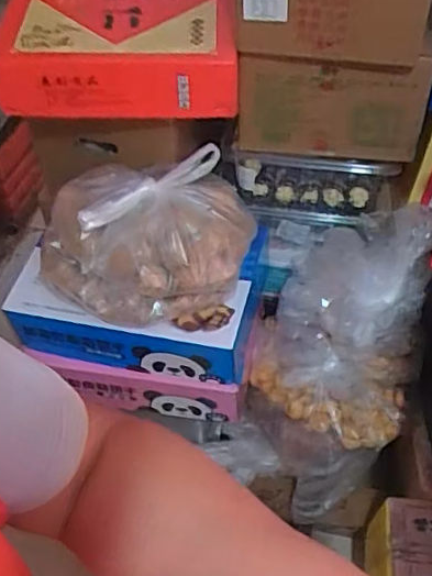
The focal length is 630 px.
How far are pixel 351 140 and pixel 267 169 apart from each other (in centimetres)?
17.6

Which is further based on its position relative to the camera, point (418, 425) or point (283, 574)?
point (418, 425)

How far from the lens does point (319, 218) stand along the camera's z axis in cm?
113.9

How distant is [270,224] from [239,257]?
23.9 centimetres

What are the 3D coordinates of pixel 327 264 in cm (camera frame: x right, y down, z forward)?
(19.0, -3.9, 107.4)

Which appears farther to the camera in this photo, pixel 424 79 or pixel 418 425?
pixel 418 425

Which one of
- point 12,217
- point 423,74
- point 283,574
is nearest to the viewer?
point 283,574

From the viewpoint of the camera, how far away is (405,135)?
3.253 ft

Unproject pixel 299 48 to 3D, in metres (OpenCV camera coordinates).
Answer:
(0.119, -0.335, 0.918)

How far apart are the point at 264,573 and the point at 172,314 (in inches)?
28.16

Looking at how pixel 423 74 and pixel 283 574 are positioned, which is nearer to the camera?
pixel 283 574

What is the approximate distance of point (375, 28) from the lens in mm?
862

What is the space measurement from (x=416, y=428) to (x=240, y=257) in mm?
452

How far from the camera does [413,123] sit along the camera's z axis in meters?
0.977

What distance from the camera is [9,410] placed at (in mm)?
320

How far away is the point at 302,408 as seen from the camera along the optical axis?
1.150 meters

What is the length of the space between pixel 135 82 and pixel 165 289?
299mm

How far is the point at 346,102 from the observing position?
38.38 inches

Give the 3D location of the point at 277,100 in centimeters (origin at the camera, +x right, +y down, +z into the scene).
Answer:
(9.7, -28.8, 100.2)

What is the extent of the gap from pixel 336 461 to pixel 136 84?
0.721m

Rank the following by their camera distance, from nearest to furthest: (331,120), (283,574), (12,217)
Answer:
1. (283,574)
2. (331,120)
3. (12,217)

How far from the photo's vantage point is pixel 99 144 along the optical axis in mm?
1136

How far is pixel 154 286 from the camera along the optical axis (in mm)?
975
